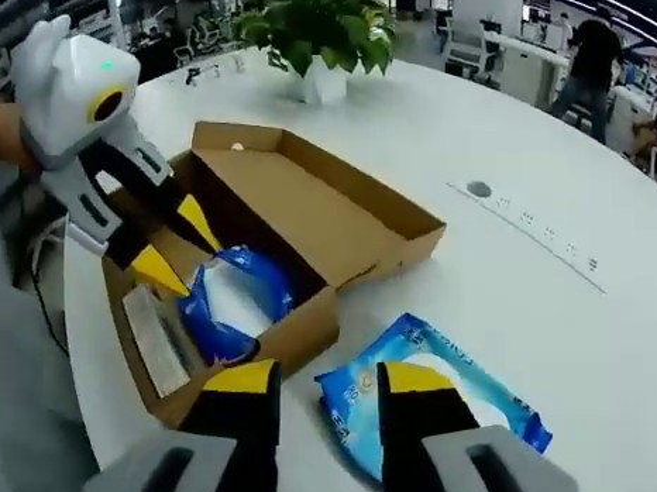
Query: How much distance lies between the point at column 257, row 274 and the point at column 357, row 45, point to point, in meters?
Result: Approx. 0.53 m.
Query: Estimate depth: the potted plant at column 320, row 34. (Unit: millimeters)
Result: Approx. 496 mm.
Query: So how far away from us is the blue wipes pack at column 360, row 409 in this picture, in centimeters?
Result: Approx. 19 cm.
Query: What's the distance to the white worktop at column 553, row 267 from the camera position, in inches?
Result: Approx. 12 in.
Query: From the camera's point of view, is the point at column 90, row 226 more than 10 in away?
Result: Nope.
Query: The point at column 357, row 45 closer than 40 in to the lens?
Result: Yep.
